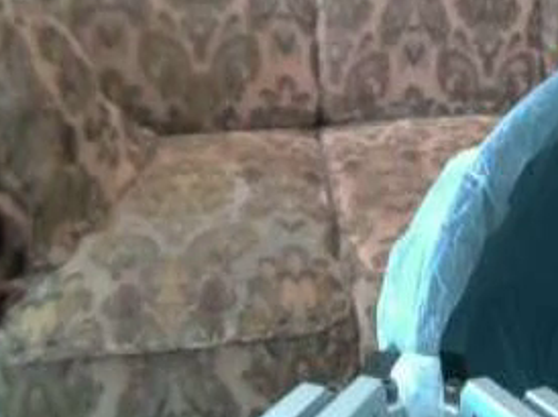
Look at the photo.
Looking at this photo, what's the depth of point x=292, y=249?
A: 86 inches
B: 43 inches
B: 43 inches
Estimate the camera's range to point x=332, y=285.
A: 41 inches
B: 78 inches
A: 41 inches
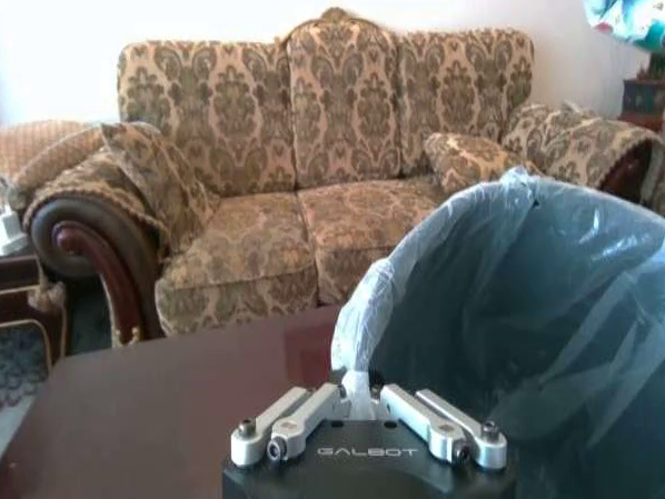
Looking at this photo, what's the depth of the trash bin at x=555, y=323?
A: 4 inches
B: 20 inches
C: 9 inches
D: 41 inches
C: 9 inches
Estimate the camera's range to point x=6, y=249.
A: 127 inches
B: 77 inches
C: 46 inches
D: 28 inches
C: 46 inches
